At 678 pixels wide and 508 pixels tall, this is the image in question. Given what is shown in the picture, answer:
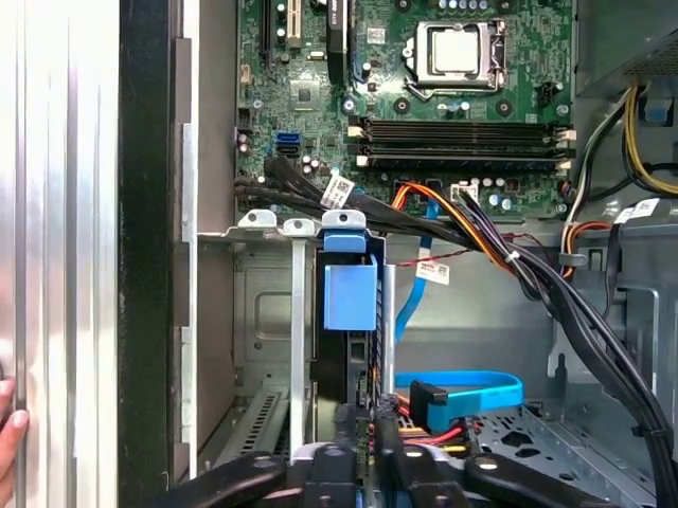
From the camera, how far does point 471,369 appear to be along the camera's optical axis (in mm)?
328

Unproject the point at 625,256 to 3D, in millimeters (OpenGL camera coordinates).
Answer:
(172, 2, -248)

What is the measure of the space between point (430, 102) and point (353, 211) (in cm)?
18.0

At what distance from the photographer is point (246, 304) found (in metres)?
0.322

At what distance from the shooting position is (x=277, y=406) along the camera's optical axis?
28.4 cm

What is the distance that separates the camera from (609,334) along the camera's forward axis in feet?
0.720

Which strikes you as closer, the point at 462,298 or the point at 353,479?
the point at 353,479

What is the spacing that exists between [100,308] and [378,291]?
0.255 m

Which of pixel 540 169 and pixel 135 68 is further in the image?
pixel 540 169

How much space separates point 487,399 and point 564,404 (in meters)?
0.213

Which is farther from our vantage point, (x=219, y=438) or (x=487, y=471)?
(x=219, y=438)

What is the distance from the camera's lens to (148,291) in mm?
151

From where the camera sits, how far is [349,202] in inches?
9.45

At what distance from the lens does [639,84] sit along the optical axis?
0.291 meters

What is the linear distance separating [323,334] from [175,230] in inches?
2.78

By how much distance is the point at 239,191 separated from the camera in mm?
278

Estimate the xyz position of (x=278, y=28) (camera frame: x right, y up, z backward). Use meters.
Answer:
(-0.043, 0.167, -0.301)
